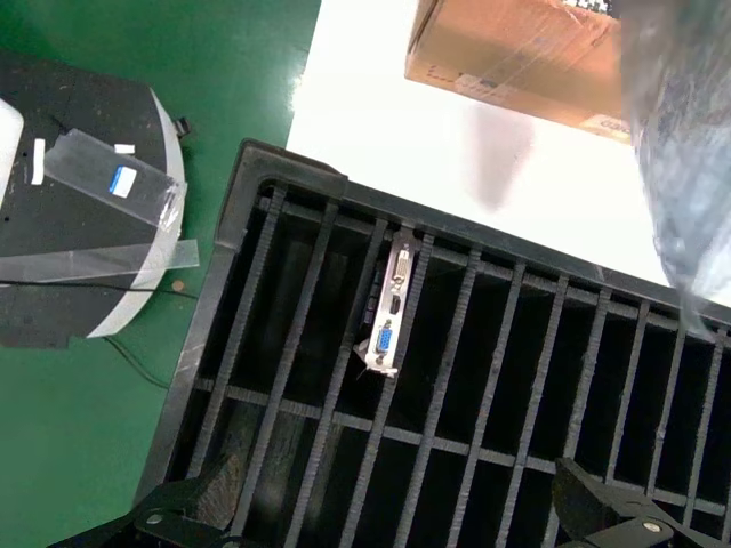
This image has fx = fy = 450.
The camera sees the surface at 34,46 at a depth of 105 cm.
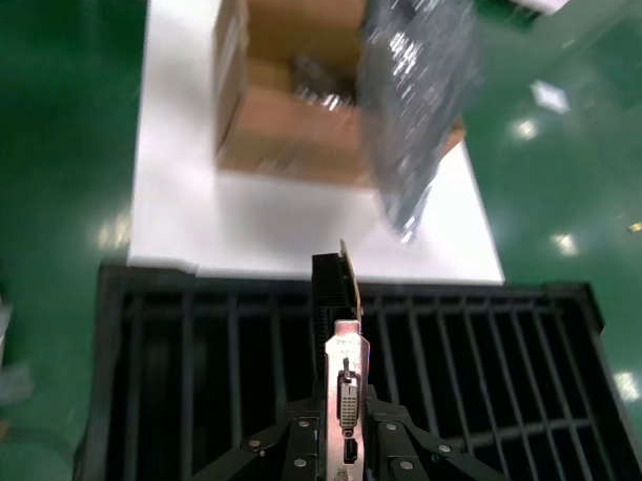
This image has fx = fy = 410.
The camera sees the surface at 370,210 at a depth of 66 cm.
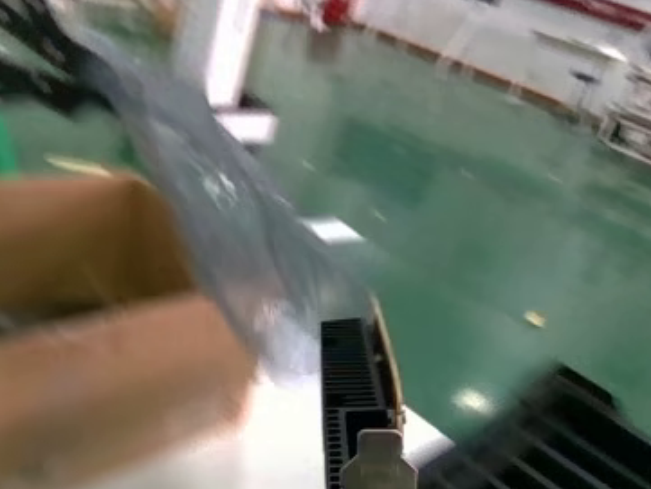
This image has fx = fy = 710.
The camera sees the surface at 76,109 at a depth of 34 cm.
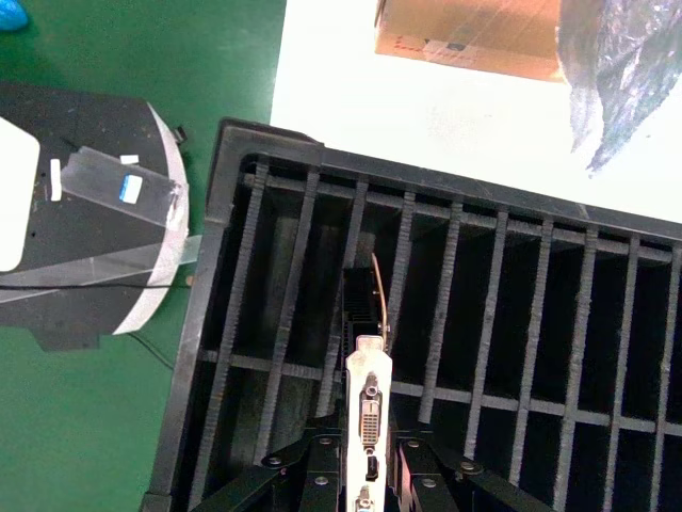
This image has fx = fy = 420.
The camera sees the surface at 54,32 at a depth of 110 cm.
